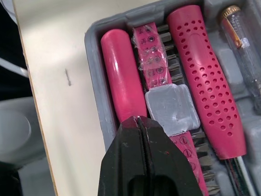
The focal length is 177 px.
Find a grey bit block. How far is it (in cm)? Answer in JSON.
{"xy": [171, 109], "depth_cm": 10.8}
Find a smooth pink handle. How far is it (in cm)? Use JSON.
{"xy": [120, 76], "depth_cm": 11.4}
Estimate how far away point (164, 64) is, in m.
0.113
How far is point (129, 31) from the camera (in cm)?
12.5
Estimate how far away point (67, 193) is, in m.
0.132
